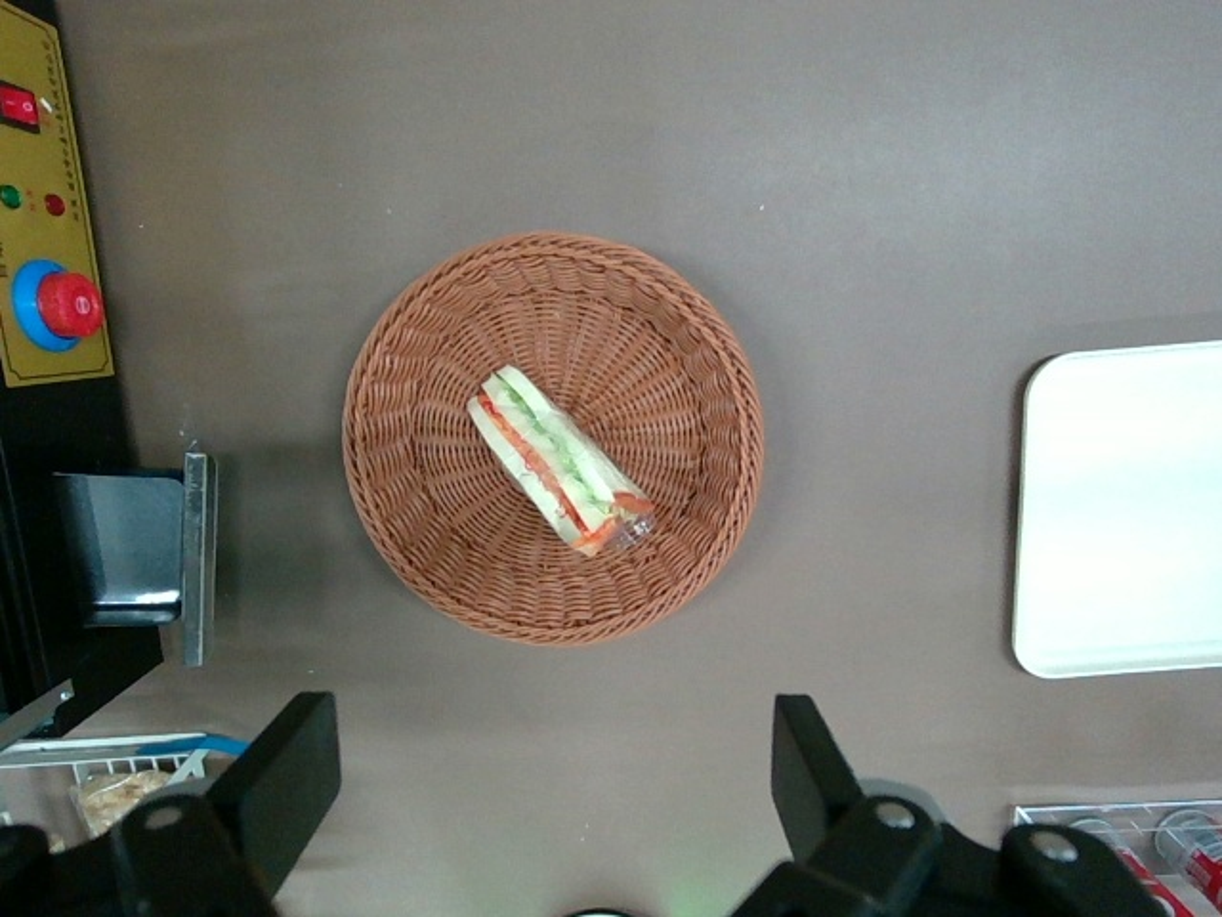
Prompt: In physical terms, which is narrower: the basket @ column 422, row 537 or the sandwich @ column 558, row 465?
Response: the sandwich

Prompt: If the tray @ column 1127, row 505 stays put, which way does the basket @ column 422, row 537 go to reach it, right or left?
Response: right

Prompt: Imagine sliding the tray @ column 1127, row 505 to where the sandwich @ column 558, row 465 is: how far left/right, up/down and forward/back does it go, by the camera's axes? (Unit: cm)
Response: left by 43.5 centimeters, up by 3.1 centimeters, back by 9.7 centimeters

